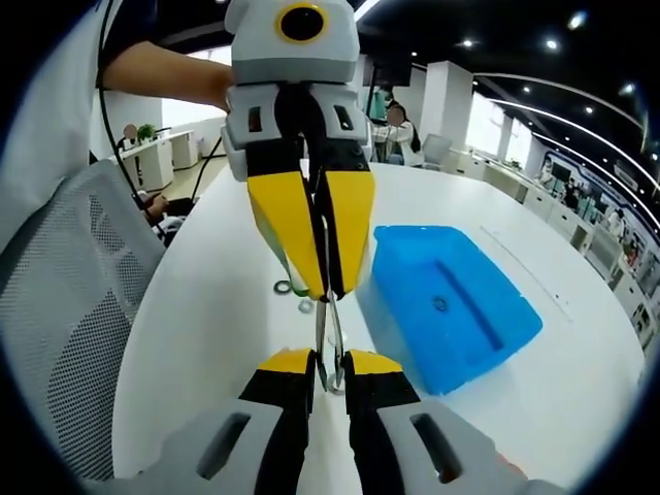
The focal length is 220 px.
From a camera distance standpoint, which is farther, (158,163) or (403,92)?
(403,92)

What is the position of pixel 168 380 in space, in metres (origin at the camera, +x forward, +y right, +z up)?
(0.111, -0.127, -0.099)

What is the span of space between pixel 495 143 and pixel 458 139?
1.82 metres

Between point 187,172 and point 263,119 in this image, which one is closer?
point 263,119

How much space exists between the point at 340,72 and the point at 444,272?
24.5cm

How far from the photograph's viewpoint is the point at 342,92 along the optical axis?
11.0cm

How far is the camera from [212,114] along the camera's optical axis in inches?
123.47

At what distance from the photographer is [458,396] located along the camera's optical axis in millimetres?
125

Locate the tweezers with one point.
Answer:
[321,338]

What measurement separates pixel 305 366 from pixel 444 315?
16.9 cm

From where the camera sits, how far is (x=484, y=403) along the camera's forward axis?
0.12m

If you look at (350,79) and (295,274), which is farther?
(350,79)

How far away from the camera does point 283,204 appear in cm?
7.5

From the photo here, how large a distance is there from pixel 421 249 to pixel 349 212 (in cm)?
19.5

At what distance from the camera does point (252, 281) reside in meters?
0.21

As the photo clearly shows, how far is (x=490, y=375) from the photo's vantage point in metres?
0.14

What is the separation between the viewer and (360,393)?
6.7 centimetres

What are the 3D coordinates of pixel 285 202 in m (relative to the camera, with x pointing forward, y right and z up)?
(0.075, -0.017, 0.018)
